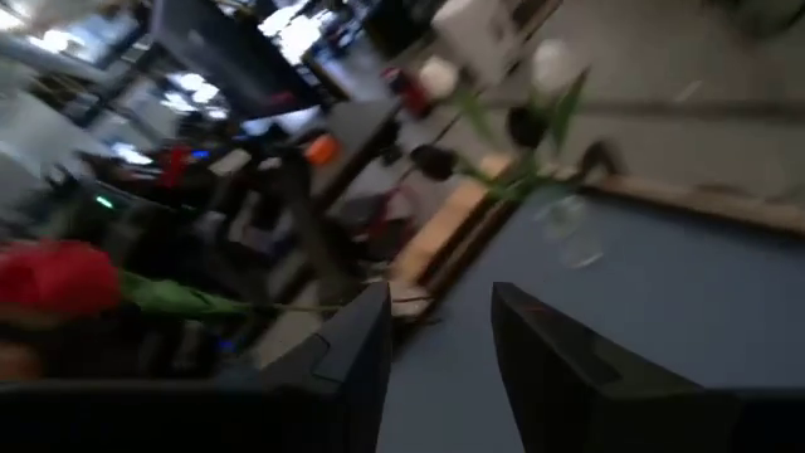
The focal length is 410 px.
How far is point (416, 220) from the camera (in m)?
2.349
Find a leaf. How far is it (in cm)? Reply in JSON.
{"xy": [569, 102], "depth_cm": 39.8}
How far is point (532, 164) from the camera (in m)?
0.423
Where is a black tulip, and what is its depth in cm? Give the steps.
Position in the image: (434, 159)
Edge pixels: (410, 157), (452, 167)
Apparent size = √((452 − 410)² + (167 − 157)²) = 43 px
Physical size ≈ 4.3 cm
Depth = focal length × physical size ÷ apparent size = 410 × 4.3 ÷ 43 = 41.0 cm
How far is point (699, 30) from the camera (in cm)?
196.8
